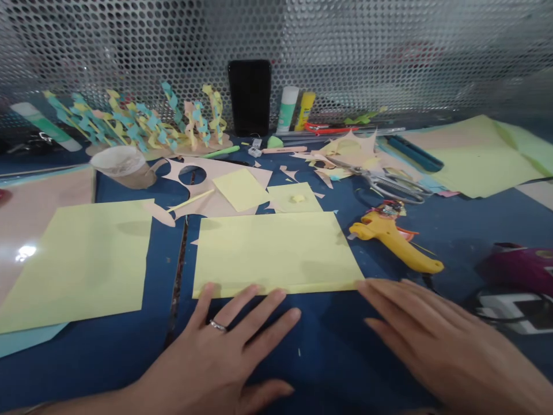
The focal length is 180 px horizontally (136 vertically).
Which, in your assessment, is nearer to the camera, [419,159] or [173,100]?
[173,100]

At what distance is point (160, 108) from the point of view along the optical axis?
1.099 ft

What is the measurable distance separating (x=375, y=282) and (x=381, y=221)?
0.106m

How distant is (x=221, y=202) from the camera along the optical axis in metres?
0.292

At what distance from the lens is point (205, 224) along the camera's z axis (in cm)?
26.6

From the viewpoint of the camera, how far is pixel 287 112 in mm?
383

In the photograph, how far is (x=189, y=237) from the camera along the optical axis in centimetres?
25.0

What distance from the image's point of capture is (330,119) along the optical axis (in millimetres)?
456

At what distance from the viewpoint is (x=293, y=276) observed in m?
0.232

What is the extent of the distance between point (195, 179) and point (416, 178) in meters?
0.406

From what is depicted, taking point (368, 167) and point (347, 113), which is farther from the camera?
point (347, 113)

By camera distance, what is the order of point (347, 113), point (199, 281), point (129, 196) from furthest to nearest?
point (347, 113)
point (129, 196)
point (199, 281)

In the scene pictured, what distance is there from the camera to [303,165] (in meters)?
0.368

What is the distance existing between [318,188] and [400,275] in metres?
0.198

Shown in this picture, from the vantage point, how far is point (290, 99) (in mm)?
358

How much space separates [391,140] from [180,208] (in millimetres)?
469

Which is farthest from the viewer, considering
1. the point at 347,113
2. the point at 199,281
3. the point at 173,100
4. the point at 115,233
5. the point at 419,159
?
the point at 347,113

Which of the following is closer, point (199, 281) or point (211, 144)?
point (199, 281)

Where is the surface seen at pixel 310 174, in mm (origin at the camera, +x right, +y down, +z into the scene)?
(62, -82, 351)

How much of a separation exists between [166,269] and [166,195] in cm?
16.3

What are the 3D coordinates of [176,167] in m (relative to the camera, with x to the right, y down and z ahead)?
(-0.169, -0.090, 0.288)

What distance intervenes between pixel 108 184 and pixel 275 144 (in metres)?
0.347

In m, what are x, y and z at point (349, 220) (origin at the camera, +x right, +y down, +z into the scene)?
(0.110, 0.026, 0.293)
